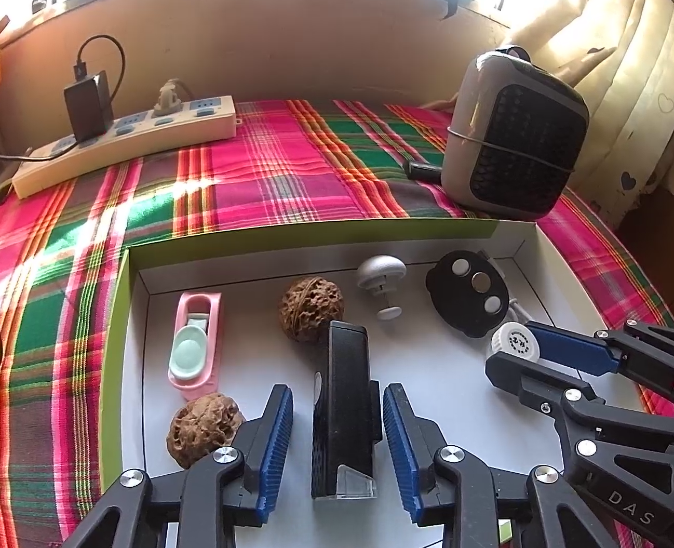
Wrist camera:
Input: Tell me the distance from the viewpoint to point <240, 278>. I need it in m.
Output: 0.157 m.
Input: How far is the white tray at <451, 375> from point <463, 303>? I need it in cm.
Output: My estimate is 3.8 cm.
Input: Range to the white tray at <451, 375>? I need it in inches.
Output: The camera is 5.6 in from the white tray at <451, 375>.
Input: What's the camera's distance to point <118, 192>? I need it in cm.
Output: Close to 21.3 cm.
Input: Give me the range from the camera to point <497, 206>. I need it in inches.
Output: It's roughly 9.2 in from the lens.
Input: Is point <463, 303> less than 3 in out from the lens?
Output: No.
